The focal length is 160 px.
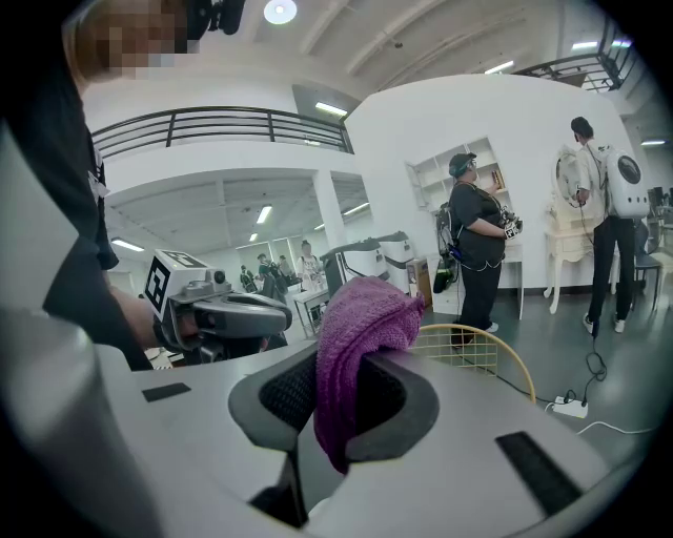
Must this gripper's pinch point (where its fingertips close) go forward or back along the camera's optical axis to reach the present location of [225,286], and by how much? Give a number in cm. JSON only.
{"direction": "forward", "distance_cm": 8.6}

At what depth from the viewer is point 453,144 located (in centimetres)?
144.3

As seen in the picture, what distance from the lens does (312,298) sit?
7.678 ft

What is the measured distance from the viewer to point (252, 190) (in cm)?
281.4

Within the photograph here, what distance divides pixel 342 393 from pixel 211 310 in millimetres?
138

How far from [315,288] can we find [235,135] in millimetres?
2706

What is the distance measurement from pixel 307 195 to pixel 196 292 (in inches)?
155.06

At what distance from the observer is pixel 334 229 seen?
96.91 inches

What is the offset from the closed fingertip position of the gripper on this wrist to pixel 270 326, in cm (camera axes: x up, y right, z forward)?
(-0.7, -5.9, 3.8)

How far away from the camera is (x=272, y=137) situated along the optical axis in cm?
202.6

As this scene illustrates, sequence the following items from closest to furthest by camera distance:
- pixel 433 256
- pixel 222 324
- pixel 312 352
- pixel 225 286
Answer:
pixel 312 352, pixel 222 324, pixel 225 286, pixel 433 256

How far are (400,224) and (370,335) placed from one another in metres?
2.662

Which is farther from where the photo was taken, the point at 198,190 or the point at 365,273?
the point at 198,190

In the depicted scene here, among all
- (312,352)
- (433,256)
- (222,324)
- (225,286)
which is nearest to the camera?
(312,352)

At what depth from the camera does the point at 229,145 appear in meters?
1.521

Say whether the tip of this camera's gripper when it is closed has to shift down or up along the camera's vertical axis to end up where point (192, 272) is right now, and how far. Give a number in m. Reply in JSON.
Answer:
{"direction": "up", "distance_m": 0.043}

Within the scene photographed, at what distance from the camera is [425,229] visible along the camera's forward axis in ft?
6.975

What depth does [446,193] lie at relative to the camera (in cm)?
166.6

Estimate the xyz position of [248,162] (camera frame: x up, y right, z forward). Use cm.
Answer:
(133.6, -116.4, 170.4)

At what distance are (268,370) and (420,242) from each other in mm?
2561

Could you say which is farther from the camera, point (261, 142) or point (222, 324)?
point (261, 142)

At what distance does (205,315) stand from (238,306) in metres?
0.036

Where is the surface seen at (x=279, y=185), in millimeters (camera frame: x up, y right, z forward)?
(1619, -1201, 2941)

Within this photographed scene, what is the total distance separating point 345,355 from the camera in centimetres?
7.6

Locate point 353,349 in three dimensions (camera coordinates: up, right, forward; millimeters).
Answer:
(-44, 8, 77)

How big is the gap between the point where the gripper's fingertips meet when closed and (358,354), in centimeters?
3.5
